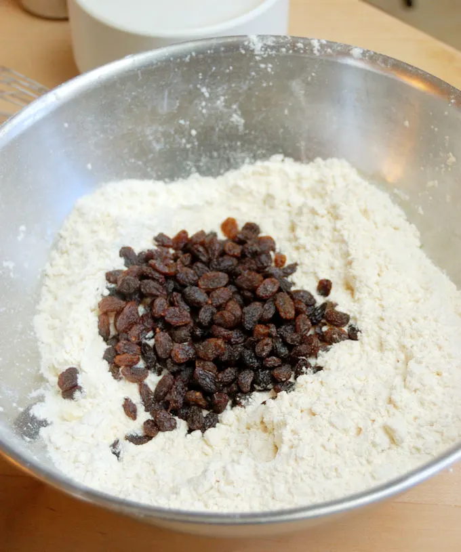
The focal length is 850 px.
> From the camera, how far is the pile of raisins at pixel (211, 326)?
Close to 0.442 m.
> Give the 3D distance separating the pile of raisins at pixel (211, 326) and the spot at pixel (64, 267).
The distance is about 0.083 m.
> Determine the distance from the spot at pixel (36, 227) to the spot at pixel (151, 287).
Looks like 0.068 m.
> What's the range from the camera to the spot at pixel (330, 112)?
That's 0.479 m.
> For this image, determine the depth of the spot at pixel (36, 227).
Roughly 0.445 m from the viewpoint.
